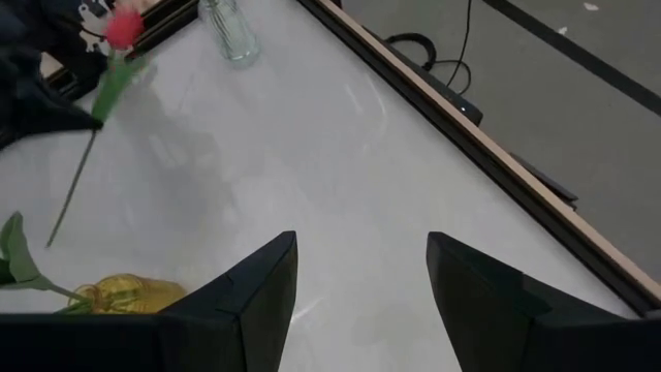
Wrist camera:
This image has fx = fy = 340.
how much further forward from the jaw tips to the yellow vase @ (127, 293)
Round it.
0.19 m
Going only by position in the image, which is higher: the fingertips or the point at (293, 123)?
the point at (293, 123)
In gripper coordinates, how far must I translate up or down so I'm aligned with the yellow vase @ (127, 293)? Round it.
0.17 m down
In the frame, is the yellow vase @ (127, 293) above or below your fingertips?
below
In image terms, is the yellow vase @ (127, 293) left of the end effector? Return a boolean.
true
